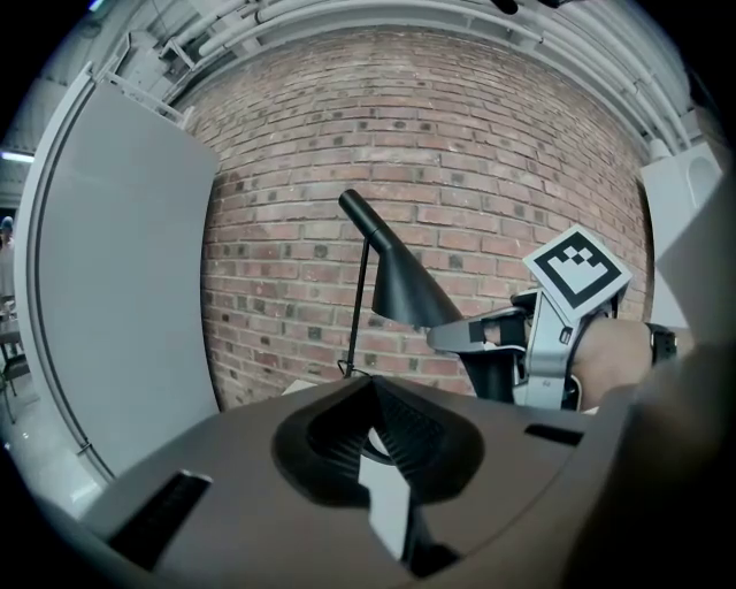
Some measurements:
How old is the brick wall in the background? The age of the brick wall cannot be determined from the photo.
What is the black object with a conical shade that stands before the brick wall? A desk lamp.
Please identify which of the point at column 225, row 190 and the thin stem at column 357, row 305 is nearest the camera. thin stem at column 357, row 305
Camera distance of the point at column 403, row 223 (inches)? 16.8
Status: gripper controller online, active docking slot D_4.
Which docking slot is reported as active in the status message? The active docking slot is reported as D_4.
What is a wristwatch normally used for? A wristwatch is normally used for telling the time.
